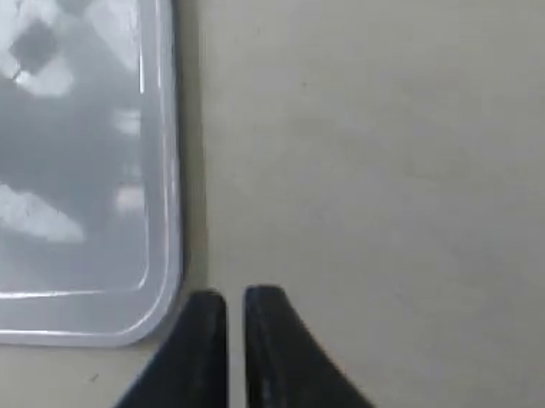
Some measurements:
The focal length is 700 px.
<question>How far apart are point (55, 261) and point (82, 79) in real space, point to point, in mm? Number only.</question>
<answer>75</answer>
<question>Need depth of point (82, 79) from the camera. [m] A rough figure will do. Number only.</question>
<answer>0.28</answer>
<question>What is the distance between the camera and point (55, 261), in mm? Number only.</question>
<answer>285</answer>
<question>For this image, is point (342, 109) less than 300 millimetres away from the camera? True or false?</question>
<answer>True.</answer>
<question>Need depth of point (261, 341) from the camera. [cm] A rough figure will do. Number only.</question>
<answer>10</answer>
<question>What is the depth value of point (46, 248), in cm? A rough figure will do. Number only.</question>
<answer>29</answer>
